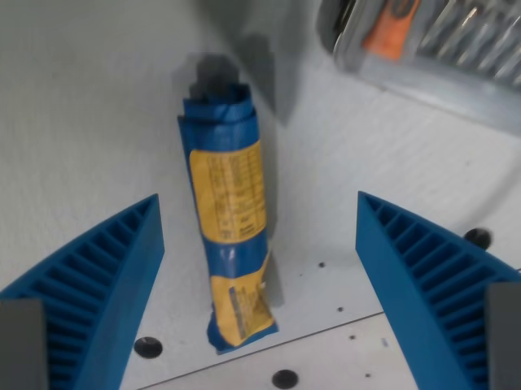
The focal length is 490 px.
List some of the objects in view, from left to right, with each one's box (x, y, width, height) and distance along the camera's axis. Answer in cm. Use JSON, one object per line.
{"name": "blue rolled wrapper", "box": [178, 84, 100, 269], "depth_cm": 21.7}
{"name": "clear plastic case", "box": [334, 0, 187, 134], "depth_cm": 22.1}
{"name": "orange tool", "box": [363, 0, 57, 60], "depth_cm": 21.3}
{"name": "metal drill bit", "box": [437, 6, 42, 52], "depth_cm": 21.6}
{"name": "metal drill bit", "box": [457, 11, 40, 55], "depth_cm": 21.7}
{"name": "metal drill bit", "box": [477, 16, 44, 56], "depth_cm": 21.9}

